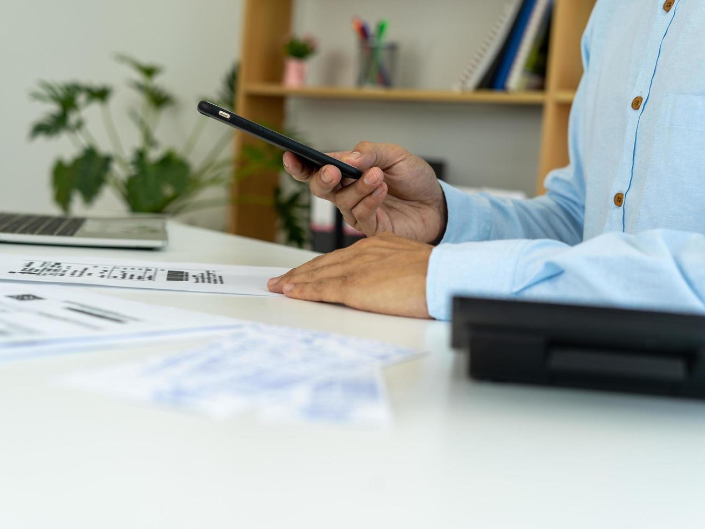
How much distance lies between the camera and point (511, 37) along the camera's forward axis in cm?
235

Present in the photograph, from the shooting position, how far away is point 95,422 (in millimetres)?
363

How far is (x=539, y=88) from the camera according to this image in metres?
2.39

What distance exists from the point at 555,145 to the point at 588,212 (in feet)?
3.81

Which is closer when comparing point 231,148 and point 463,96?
point 463,96

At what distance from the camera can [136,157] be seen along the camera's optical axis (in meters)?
2.65

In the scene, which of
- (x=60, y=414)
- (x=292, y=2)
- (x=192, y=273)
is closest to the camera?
(x=60, y=414)

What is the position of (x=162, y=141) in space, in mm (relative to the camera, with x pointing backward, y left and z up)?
(-3138, 803, 518)

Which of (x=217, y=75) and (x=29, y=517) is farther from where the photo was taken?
(x=217, y=75)

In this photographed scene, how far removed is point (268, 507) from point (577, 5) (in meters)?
2.21

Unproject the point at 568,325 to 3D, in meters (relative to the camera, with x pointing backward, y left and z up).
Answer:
(-0.41, -0.12, -0.03)

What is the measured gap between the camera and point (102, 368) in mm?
429

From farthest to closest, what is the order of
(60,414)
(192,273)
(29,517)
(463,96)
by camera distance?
(463,96), (192,273), (60,414), (29,517)

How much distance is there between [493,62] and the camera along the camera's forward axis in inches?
93.8

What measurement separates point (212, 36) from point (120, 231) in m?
2.28

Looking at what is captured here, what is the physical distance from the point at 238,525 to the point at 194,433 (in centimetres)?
7

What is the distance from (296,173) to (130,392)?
561 millimetres

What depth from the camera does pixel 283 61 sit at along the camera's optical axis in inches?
118

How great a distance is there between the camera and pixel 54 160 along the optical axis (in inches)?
110

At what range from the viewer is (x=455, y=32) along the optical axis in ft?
9.01

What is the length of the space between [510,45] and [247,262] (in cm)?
163

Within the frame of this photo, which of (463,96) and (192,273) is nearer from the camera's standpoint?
(192,273)

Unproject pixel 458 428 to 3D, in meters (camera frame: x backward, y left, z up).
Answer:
(-0.39, -0.06, -0.09)
